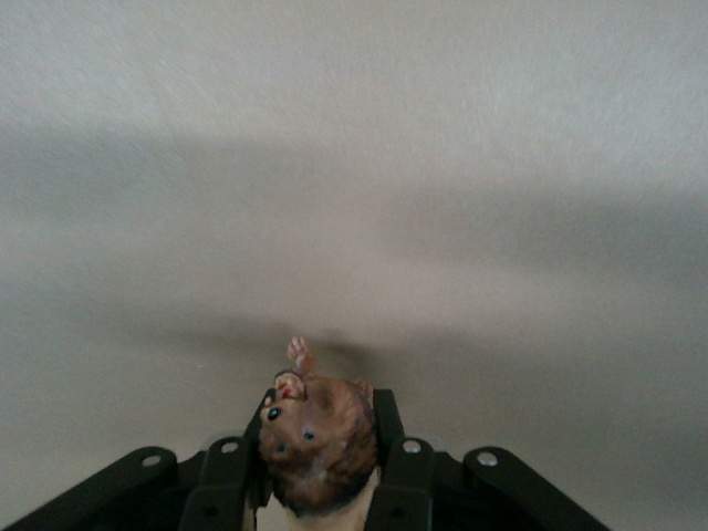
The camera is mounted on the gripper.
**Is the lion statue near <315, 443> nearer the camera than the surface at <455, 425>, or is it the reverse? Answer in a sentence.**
Of the lion statue near <315, 443> and the surface at <455, 425>, the camera is closer to the lion statue near <315, 443>.

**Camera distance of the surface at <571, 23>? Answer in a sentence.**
Looking through the camera, the surface at <571, 23> is about 5.9 in away.

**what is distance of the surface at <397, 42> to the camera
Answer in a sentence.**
Looking through the camera, the surface at <397, 42> is about 6.1 in away.

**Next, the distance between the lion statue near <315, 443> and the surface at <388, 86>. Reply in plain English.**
Straight-line distance, the lion statue near <315, 443> to the surface at <388, 86>: 4.9 in.

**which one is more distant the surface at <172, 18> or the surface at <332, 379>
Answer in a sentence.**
When the surface at <172, 18> and the surface at <332, 379> are compared by camera distance, the farther is the surface at <172, 18>.

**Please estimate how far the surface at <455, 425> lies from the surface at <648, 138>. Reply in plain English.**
Straight-line distance, the surface at <455, 425> to the surface at <648, 138>: 5.6 in.

